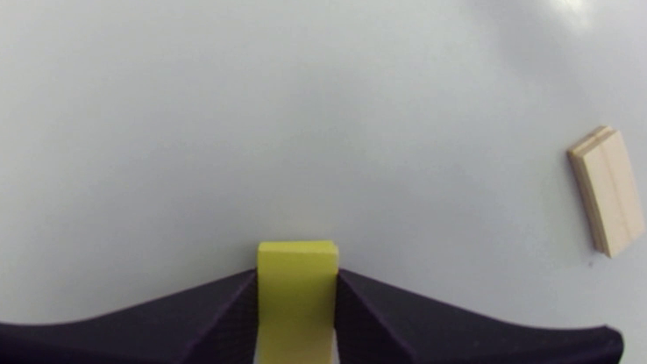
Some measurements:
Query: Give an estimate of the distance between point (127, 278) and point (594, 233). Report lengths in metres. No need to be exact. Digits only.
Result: 0.16
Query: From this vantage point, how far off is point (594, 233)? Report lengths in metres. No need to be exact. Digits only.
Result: 0.11
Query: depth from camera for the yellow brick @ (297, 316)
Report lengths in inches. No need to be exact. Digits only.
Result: 5
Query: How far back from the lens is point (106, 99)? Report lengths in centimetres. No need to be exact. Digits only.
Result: 11
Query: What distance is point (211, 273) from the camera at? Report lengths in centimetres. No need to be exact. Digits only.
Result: 12
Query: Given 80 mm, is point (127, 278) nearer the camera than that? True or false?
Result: False.
